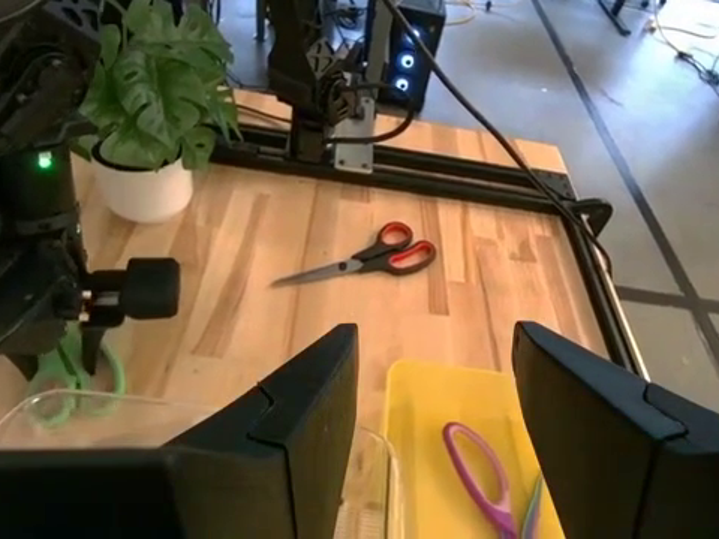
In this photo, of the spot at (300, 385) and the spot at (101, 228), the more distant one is the spot at (101, 228).
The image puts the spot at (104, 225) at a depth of 55.0 centimetres.
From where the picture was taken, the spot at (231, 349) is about 47.3 centimetres away.
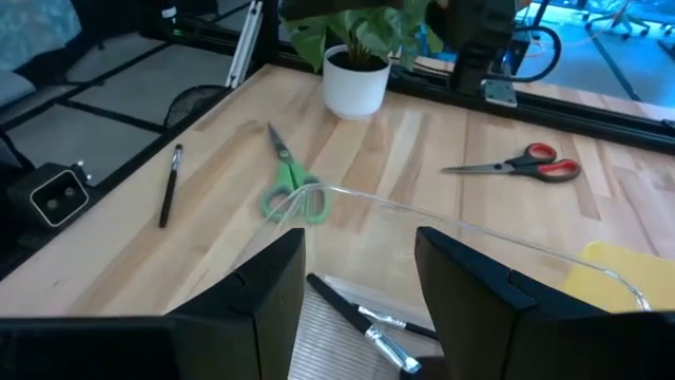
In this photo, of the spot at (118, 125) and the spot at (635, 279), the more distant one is the spot at (118, 125).
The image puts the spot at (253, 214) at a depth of 36.9 centimetres.
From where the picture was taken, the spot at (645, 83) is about 294.7 centimetres away.
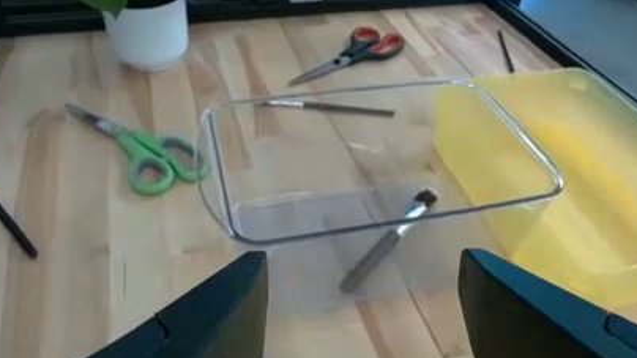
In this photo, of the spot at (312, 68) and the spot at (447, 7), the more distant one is the spot at (447, 7).
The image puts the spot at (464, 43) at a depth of 73.5 centimetres.
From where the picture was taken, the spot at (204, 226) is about 44.3 centimetres away.
